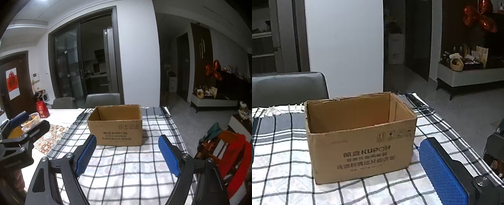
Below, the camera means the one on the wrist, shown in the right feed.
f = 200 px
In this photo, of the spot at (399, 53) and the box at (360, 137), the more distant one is the spot at (399, 53).
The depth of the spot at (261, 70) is 307.0 centimetres.
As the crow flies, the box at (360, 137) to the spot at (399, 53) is 348.2 centimetres.
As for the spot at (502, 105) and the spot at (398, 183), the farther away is the spot at (502, 105).
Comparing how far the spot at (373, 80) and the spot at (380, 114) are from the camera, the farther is the spot at (373, 80).
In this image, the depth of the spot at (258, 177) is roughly 41.4 centimetres.
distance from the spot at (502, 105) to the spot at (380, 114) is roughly 246.3 centimetres
